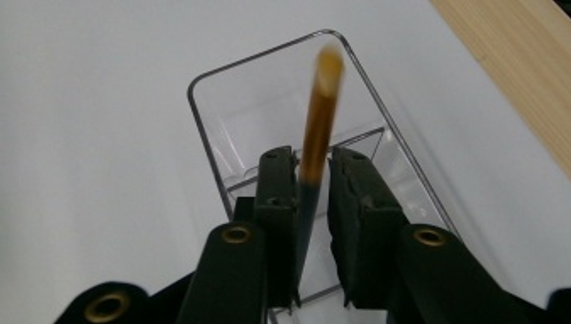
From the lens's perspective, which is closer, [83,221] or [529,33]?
[83,221]

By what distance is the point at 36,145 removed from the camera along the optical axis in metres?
0.245

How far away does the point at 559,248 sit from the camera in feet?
0.681

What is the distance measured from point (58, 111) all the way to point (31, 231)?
0.277 ft

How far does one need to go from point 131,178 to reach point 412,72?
0.653 ft

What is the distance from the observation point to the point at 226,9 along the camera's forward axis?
0.904 ft

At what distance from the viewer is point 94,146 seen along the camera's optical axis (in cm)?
24.1

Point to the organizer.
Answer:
(212, 129)

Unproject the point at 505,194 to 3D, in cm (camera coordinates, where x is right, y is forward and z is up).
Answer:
(12.9, 22.0, -1.9)

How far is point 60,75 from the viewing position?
0.865 ft

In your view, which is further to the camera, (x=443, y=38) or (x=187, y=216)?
(x=443, y=38)

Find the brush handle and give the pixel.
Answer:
(319, 119)

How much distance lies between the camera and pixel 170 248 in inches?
8.43

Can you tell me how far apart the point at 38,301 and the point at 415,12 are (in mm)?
310

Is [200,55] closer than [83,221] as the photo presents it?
No

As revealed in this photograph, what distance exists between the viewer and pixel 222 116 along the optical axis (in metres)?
0.144

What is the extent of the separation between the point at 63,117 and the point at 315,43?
20.2cm

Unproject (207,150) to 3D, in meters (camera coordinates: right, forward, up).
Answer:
(-0.027, 0.125, 0.004)

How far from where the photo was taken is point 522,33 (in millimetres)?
286
